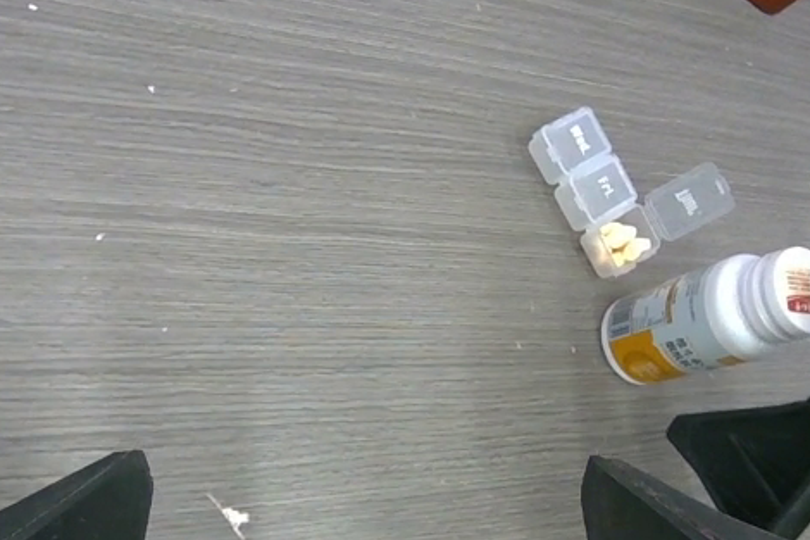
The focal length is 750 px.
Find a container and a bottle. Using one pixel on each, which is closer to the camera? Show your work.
Container: at (567, 144), depth ≈ 38.7 cm
Bottle: at (750, 304), depth ≈ 32.0 cm
Compare the depths: 32.0 < 38.7
Closer to the camera: bottle
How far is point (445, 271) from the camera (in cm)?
36.9
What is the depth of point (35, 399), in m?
0.283
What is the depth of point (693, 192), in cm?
39.0
